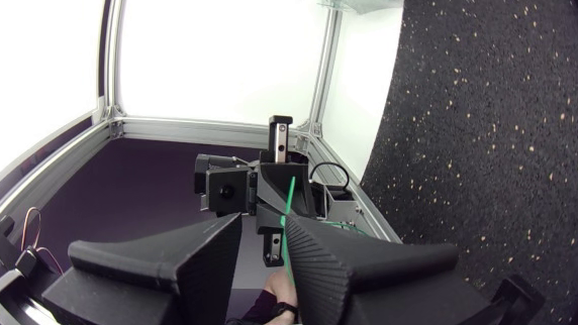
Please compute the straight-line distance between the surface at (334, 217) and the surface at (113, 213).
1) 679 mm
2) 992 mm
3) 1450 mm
3
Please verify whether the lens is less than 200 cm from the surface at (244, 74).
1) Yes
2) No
1
